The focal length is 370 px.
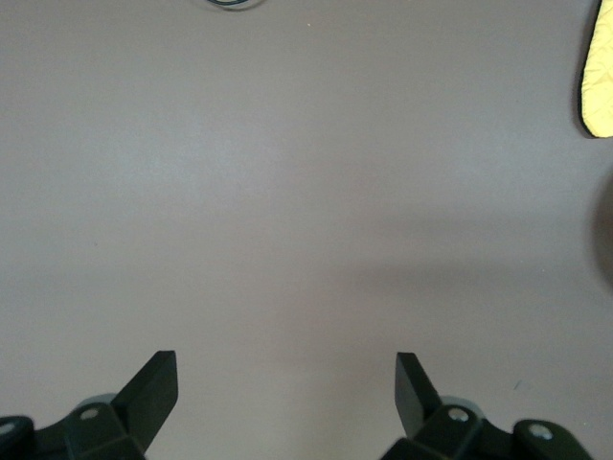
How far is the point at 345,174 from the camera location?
1.940 ft

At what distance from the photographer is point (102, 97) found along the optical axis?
583 millimetres

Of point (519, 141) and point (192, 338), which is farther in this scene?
point (192, 338)

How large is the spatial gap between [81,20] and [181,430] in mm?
696

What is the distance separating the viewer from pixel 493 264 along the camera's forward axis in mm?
607

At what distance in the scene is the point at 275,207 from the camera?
1.969ft

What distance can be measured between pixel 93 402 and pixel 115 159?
1.880 ft

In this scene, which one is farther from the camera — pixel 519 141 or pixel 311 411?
pixel 311 411

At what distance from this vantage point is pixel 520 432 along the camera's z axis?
9.7 cm

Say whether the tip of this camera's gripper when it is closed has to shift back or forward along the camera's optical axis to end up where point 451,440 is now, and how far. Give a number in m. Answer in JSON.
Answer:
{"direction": "back", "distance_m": 0.070}

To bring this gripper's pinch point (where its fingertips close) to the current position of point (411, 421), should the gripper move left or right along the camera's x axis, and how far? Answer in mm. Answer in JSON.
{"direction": "right", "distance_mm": 46}

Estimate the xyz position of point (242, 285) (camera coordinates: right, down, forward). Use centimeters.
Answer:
(-11.1, 8.5, 61.8)

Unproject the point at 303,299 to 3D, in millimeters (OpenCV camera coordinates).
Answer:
(-11, 109, 619)

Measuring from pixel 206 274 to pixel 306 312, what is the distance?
0.588ft

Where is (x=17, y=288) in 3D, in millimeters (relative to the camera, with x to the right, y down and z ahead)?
(-497, 93, 626)

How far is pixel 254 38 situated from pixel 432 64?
277 mm

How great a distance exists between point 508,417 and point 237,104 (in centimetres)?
69.8

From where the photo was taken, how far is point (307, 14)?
56.3 cm

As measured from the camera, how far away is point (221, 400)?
0.65 meters

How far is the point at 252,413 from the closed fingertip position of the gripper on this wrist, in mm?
553

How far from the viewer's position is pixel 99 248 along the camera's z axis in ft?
2.02

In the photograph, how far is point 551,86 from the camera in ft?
1.87

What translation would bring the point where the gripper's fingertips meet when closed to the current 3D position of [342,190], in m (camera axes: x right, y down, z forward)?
(0.063, -0.132, 0.430)

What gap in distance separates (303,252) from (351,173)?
149mm
